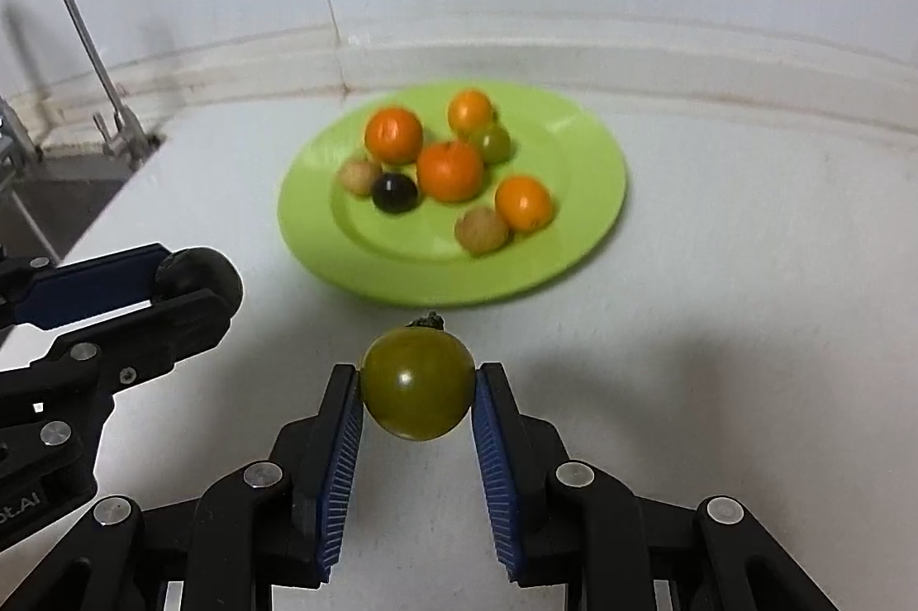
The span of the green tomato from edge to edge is 2.6cm.
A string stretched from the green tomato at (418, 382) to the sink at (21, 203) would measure 72.2cm.
